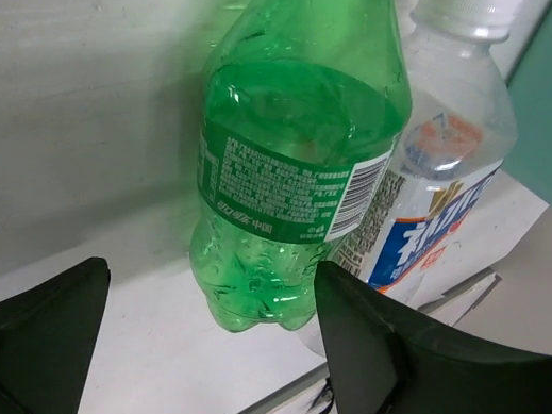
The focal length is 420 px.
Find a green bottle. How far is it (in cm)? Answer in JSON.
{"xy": [308, 100], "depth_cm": 11.0}
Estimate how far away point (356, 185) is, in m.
0.120
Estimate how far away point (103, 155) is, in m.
0.142
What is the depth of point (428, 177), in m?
0.149
